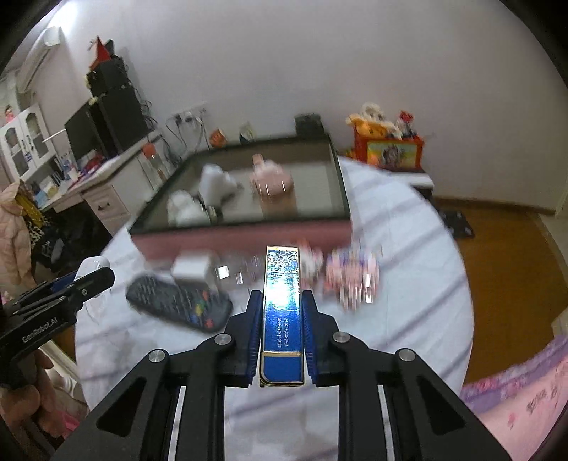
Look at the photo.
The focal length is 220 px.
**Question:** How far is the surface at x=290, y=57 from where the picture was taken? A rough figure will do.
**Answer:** 773 mm

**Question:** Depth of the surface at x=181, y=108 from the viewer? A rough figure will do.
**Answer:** 998 mm

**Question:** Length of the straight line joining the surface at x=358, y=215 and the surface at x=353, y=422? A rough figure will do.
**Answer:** 255 mm

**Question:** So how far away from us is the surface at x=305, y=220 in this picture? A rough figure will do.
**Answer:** 202 mm

